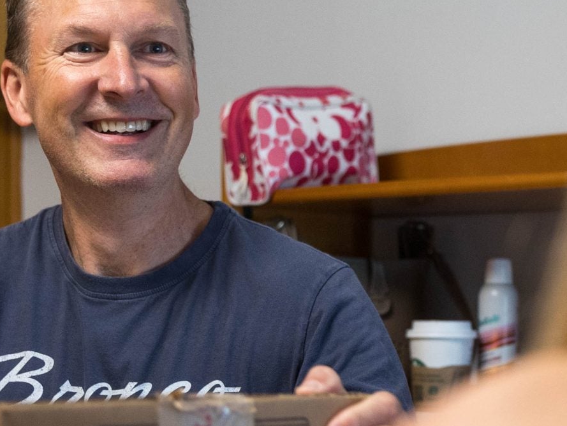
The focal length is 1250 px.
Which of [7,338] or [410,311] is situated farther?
[410,311]

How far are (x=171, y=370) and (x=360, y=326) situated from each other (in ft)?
0.70

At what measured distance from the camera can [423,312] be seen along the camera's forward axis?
2289 millimetres

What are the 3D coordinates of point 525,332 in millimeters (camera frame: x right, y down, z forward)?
(404, 199, 2085)

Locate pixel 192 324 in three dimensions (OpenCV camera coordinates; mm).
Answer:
(-102, 124, 1402)

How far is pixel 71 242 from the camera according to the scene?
1.52 meters

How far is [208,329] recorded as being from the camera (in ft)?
4.57

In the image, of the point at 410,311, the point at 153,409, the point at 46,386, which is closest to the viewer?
the point at 153,409

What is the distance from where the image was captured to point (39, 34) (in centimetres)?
160

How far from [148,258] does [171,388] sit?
19 cm

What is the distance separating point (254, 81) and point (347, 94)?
0.48 m

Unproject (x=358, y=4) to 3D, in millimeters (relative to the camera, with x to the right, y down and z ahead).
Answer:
(155, -428, 2560)

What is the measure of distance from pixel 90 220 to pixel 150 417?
29.8 inches

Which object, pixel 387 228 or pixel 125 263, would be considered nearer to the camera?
pixel 125 263

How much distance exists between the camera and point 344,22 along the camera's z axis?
2.59 metres

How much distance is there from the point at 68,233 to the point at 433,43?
1.12m

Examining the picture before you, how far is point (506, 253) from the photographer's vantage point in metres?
2.22

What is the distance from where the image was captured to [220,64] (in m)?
2.82

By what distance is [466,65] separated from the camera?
2.38 m

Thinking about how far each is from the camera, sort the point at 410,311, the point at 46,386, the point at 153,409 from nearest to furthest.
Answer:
1. the point at 153,409
2. the point at 46,386
3. the point at 410,311

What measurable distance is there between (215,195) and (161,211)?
4.27ft

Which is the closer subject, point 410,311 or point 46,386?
point 46,386

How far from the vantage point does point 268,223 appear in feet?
7.37
